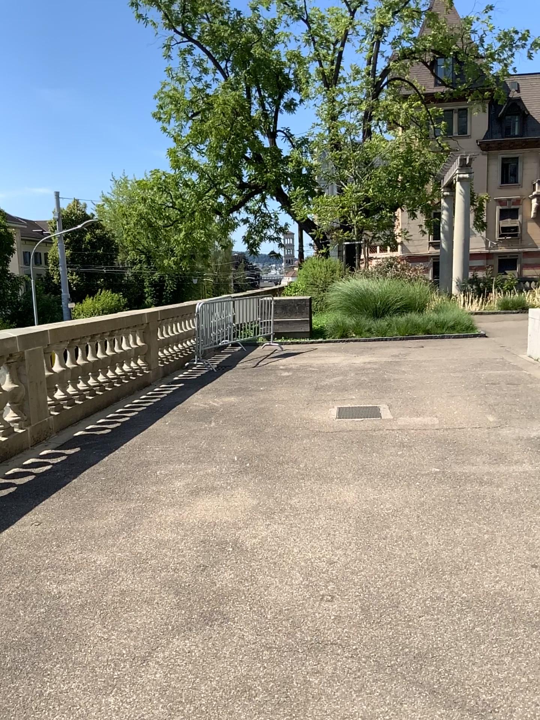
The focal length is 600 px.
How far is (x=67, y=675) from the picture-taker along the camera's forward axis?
2287 millimetres

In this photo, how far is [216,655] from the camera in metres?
2.34

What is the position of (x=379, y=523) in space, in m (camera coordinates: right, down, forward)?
(0.63, 0.98, 3.42)

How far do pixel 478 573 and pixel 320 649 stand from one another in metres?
0.93

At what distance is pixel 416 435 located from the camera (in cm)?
484

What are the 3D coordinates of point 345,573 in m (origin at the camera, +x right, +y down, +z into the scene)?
(0.37, 1.07, 2.90)

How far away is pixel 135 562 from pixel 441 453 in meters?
2.38

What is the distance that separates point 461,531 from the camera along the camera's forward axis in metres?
3.26

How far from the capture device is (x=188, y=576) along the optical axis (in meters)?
2.98

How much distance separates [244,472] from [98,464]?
1.26 meters

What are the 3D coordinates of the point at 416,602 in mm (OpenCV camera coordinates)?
(646, 1095, 2623)

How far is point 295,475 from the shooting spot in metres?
4.28

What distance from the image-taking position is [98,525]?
362 cm

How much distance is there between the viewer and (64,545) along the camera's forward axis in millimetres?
3385

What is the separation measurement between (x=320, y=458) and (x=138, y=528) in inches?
61.4

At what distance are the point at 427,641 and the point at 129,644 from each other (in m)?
1.20

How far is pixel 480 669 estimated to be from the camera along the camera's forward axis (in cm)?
218
